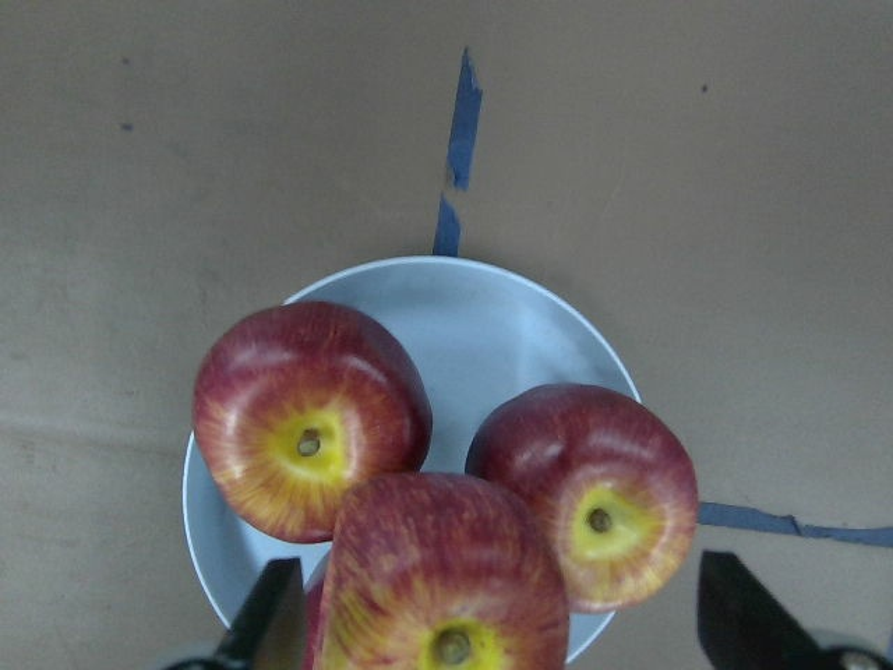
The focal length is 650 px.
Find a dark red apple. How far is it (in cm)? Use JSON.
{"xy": [444, 572], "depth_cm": 14.4}
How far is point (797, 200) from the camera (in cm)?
26.7
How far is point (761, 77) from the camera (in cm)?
26.0
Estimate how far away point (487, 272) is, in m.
0.24
